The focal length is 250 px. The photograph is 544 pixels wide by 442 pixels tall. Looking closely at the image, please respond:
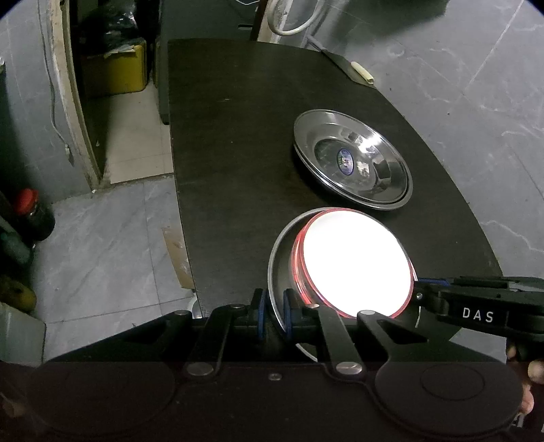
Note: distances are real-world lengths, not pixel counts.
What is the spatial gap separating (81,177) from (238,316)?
1.185 m

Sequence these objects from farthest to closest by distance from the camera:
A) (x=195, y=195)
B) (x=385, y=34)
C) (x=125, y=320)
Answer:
1. (x=125, y=320)
2. (x=385, y=34)
3. (x=195, y=195)

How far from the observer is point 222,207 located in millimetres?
233

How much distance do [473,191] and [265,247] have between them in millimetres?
426

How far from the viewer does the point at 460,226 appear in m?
0.335

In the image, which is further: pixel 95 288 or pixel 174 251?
pixel 95 288

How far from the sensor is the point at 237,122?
0.304 meters

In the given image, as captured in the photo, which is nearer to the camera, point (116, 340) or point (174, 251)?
point (116, 340)

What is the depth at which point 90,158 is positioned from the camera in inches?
33.16

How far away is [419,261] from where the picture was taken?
26.8cm

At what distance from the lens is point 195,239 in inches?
8.28

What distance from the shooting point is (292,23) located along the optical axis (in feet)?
2.133

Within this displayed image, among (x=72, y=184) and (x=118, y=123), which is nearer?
(x=72, y=184)

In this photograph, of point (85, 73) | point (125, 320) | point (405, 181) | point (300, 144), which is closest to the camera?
point (300, 144)

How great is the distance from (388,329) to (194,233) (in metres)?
0.174

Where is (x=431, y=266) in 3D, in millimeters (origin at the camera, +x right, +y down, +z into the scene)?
(194, 40, 270)

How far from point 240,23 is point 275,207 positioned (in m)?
1.159

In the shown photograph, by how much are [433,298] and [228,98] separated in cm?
35.2

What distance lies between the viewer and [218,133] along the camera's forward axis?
284 mm

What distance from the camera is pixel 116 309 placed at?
78.3cm

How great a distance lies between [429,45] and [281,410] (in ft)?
2.044

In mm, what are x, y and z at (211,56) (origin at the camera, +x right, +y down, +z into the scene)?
(-123, -347, 398)

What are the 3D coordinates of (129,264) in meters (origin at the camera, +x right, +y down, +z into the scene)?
(-0.574, 0.119, 0.882)
